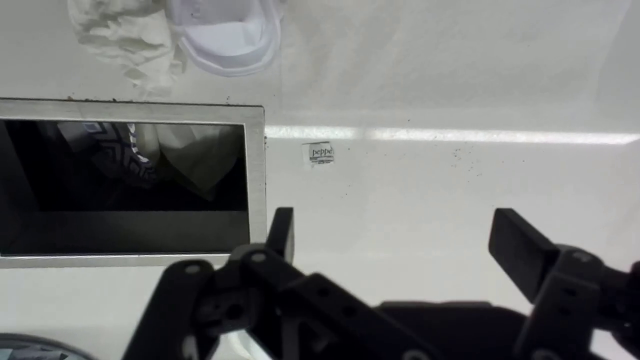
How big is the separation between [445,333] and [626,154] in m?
0.411

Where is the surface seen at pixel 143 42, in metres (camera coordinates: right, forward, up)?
(-0.117, 0.239, 0.090)

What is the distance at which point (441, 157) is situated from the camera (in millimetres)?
361

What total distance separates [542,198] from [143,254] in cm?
43.9

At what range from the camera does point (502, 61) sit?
0.312m

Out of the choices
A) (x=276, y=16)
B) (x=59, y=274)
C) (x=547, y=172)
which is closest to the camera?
(x=276, y=16)

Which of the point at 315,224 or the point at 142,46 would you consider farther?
the point at 315,224

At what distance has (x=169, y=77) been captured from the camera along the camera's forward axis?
260mm

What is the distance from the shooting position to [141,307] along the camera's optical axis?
0.453 meters

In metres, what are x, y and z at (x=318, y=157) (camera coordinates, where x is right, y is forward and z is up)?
(-0.004, 0.350, 0.023)

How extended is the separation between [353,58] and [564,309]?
253 millimetres

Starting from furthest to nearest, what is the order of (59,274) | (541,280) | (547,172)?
(59,274)
(547,172)
(541,280)

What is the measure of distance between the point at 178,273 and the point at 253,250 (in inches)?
0.90

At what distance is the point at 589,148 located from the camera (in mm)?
370

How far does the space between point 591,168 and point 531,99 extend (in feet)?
0.400

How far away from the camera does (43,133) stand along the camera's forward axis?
0.502 m

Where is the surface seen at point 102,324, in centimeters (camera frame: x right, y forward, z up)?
(-27.9, 46.4, -18.1)

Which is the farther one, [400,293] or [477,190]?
[400,293]

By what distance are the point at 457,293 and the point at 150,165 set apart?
1.455 ft

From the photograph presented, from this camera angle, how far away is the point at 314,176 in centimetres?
36.2

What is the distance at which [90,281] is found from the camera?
16.60 inches

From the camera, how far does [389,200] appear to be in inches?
15.21

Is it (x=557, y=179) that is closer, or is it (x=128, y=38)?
(x=128, y=38)
